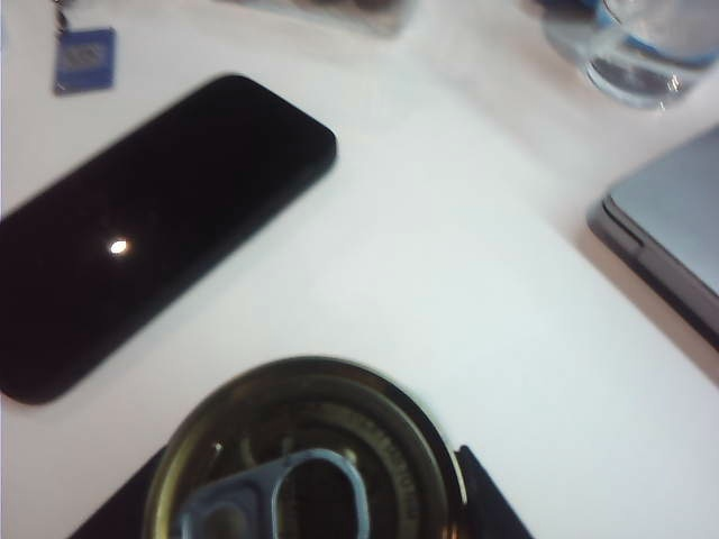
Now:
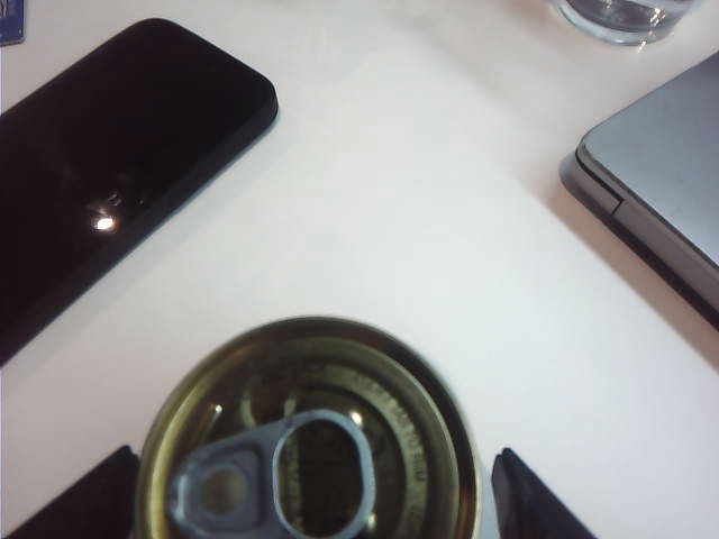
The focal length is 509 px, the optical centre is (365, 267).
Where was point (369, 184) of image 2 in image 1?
[416, 223]
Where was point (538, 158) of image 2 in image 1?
[567, 206]
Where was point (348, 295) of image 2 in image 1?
[399, 319]
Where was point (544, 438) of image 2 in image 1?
[574, 452]
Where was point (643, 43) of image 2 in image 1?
[661, 108]
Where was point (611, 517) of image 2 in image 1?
[634, 524]
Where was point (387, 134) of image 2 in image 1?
[431, 180]
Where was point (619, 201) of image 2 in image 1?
[641, 245]
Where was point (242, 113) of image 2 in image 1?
[307, 159]
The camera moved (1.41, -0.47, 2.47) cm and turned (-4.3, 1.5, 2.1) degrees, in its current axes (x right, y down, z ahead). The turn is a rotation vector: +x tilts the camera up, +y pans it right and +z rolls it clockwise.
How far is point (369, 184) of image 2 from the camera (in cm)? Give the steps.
In image 1: (416, 223)
Lens distortion: small
Without the rotation = (416, 223) rotated by (4.3, -1.5, -2.1) degrees = (401, 183)
Shift in x = 401 - 369 = 32 px
Pixels from centre = 401 - 365 = 36 px
Depth = (focal length · move right - pixels from centre · move ahead) / shift = (509 · 1.41 - 36 · 2.47) / 32 = (717.69 - 88.92) / 32 = 628.77 / 32 = 19.6 cm
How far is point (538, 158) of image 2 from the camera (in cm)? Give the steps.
In image 1: (567, 206)
Lens distortion: small
Without the rotation = (567, 206) rotated by (4.3, -1.5, -2.1) degrees = (551, 160)
Shift in x = 551 - 538 = 13 px
Pixels from centre = 551 - 365 = 186 px
Depth = (focal length · move right - pixels from centre · move ahead) / shift = (509 · 1.41 - 186 · 2.47) / 13 = (717.69 - 459.42) / 13 = 258.27 / 13 = 19.9 cm
